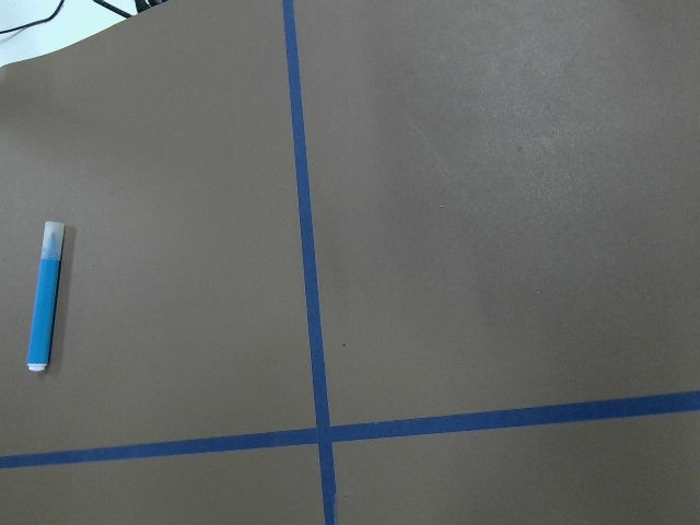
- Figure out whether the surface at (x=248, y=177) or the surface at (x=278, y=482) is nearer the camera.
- the surface at (x=278, y=482)
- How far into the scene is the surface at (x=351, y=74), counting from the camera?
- roughly 387 millimeters
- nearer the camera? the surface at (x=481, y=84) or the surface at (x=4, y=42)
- the surface at (x=481, y=84)
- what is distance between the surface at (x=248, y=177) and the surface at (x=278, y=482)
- roughly 228 millimeters
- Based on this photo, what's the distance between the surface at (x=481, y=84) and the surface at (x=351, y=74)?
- roughly 100 millimeters
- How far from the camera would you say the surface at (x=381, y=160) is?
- roughly 364 millimeters
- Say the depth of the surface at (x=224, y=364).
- roughly 378 millimeters
